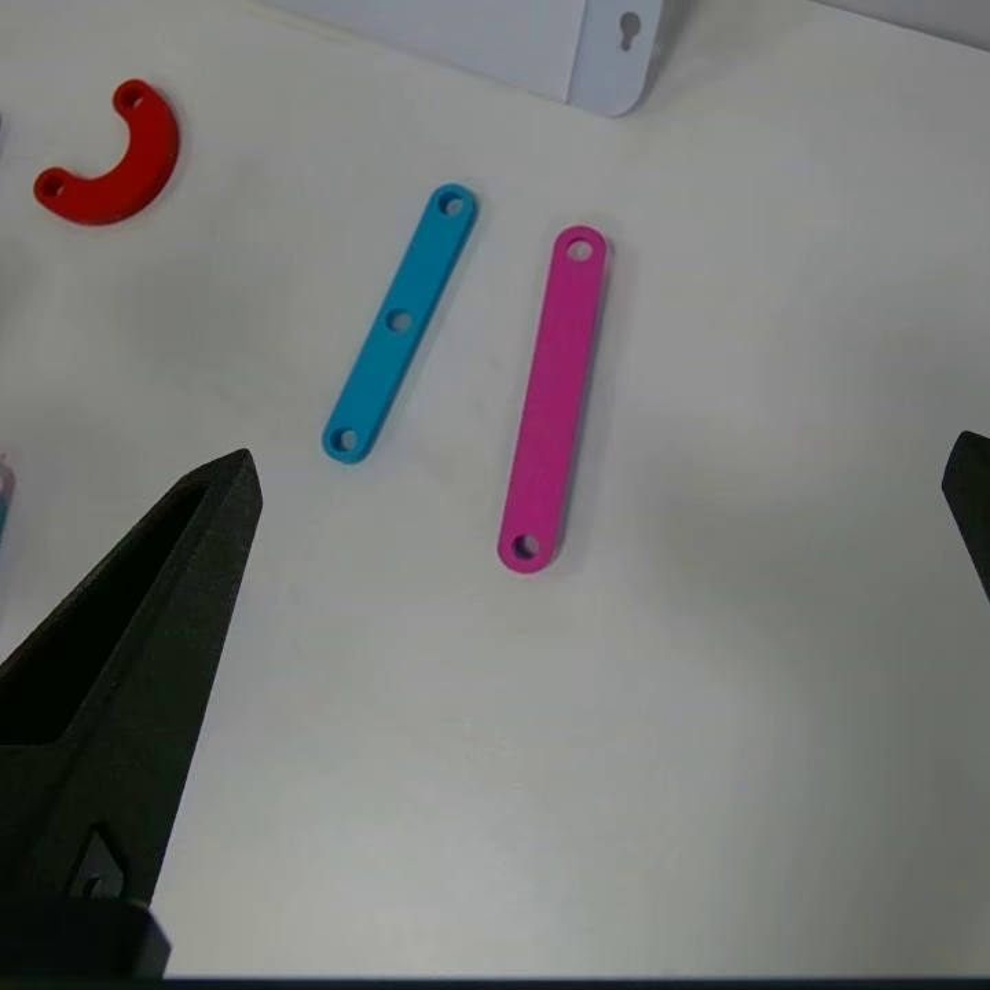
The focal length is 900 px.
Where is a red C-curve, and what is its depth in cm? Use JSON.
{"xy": [91, 201], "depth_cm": 37.7}
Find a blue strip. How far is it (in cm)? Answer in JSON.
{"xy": [433, 252], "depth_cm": 35.1}
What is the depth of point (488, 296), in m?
0.35
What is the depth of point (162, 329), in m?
0.37
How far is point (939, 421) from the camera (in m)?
0.32
